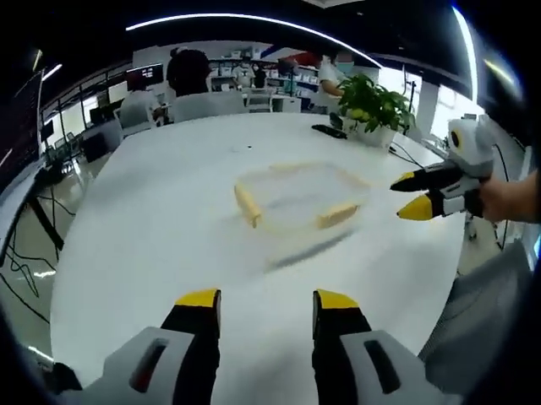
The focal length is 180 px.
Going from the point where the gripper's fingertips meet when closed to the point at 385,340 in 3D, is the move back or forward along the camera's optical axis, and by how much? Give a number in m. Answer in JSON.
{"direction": "back", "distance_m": 0.083}

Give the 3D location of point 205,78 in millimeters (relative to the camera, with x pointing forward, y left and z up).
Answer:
(1681, 773, 1629)

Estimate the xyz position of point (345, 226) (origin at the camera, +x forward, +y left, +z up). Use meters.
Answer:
(0.270, -0.125, -0.028)

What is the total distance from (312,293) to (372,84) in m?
0.865

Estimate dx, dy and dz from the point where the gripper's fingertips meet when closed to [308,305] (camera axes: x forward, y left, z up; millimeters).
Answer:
(47, -46, -54)

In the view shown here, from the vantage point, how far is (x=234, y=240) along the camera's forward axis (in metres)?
0.235

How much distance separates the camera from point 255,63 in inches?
154.82

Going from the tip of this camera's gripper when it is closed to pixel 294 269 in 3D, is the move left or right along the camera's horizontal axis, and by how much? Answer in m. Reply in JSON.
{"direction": "right", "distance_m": 0.035}

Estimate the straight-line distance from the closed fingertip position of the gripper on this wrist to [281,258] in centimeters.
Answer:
9.6

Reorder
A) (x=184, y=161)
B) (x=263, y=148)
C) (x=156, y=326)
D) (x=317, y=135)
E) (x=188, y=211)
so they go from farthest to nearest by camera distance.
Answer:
(x=317, y=135), (x=263, y=148), (x=184, y=161), (x=188, y=211), (x=156, y=326)

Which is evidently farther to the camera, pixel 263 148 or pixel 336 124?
pixel 336 124

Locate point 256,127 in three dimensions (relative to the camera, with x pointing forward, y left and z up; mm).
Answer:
(699, 49, 343)

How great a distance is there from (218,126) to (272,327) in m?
0.783

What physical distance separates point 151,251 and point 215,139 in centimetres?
46.0

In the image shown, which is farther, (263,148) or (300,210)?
(263,148)

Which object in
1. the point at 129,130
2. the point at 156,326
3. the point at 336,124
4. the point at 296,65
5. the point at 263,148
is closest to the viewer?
the point at 156,326

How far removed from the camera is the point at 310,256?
22.3 centimetres

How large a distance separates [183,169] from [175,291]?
303 mm

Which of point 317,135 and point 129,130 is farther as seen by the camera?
point 129,130

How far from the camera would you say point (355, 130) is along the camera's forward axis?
0.722 meters

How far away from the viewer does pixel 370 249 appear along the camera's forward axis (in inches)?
9.19

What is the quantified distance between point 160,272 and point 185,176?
23.6 centimetres

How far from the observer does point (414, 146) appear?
3.257ft

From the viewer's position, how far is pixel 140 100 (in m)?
1.374

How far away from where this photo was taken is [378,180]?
0.414 meters

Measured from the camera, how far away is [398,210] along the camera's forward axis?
12.40 inches

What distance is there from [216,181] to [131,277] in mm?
241
